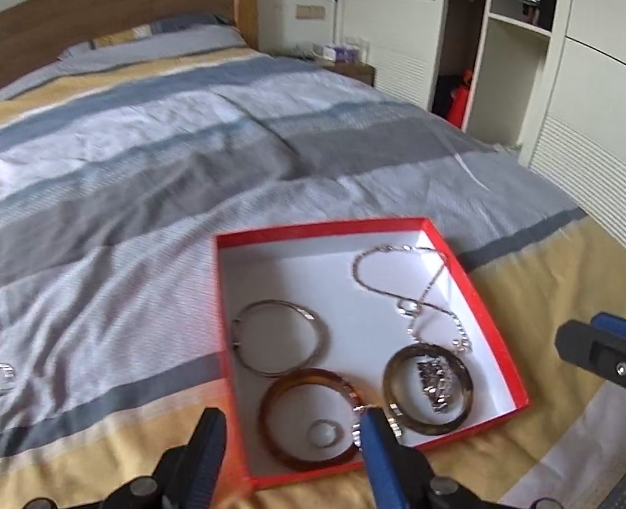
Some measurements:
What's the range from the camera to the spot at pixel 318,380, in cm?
25.1
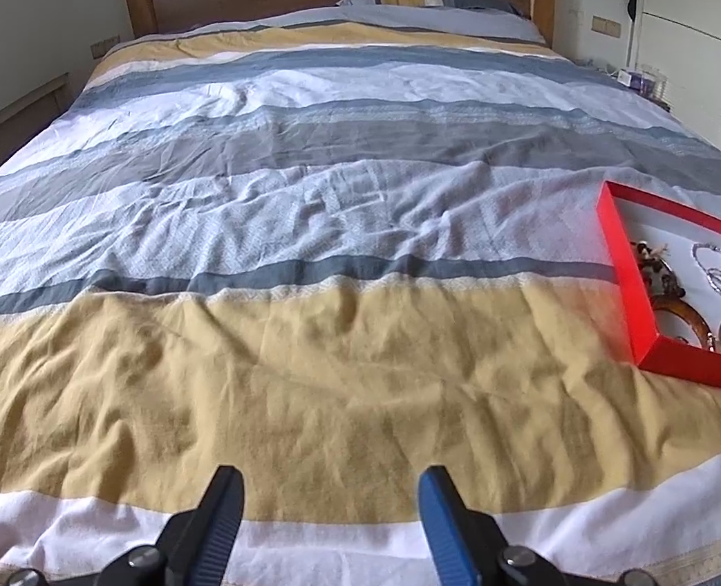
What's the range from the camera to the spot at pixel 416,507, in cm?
18.6
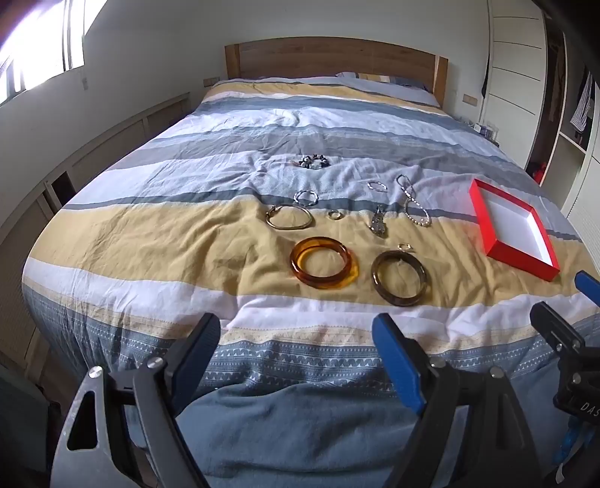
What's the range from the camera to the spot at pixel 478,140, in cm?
74.6
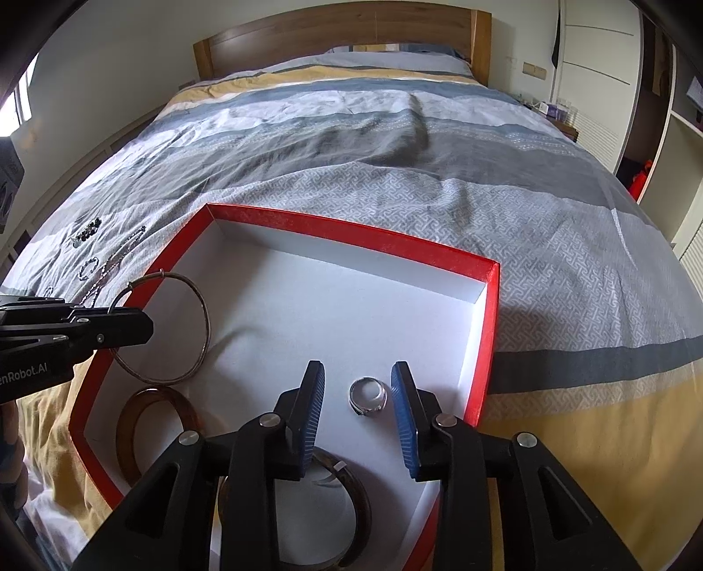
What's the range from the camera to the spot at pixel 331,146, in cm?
30.1
